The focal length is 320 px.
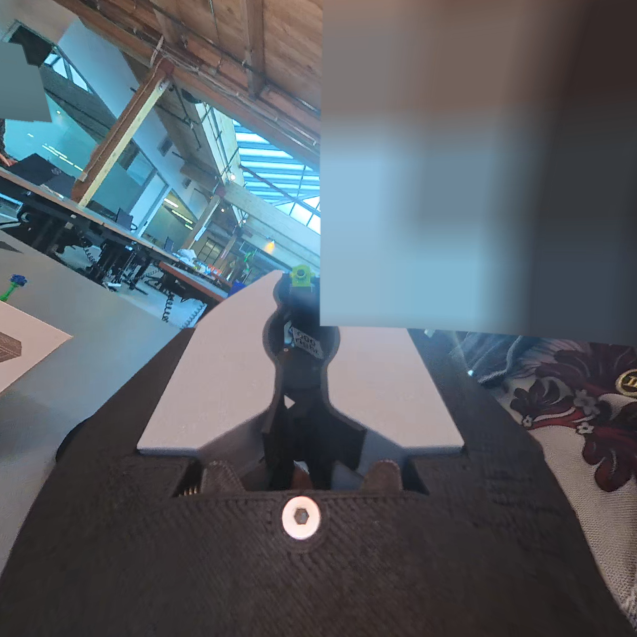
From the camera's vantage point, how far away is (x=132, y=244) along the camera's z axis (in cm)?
366.2

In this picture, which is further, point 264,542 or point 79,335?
point 79,335

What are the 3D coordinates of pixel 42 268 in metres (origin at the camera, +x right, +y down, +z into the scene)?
(-0.522, -0.097, 0.571)

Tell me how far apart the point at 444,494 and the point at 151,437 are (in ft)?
0.186

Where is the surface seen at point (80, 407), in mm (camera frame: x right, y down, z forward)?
(-193, 70, 254)

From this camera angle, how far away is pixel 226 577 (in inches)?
1.79

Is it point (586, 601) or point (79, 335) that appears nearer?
point (586, 601)

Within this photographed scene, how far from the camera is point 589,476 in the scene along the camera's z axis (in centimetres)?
15.2

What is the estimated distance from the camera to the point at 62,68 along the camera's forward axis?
4083 millimetres

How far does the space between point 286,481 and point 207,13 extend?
16.443 ft

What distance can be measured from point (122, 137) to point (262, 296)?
16.865 ft

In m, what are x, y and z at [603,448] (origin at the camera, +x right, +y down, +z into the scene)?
(0.128, 0.058, 0.155)

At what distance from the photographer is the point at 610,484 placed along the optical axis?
0.143 meters

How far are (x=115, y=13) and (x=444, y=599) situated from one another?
6.068 m

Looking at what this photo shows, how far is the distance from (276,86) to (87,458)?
4972mm

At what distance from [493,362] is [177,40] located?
5.445m

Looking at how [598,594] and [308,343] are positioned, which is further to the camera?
[308,343]

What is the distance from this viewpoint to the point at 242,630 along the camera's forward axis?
0.136 feet

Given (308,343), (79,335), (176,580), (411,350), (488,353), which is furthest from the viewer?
(79,335)

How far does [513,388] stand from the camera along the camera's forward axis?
0.223 meters

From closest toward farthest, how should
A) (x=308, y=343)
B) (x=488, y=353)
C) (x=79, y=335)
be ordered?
(x=308, y=343)
(x=488, y=353)
(x=79, y=335)

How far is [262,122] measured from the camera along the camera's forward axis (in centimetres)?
407.0

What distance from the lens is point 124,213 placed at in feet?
14.326
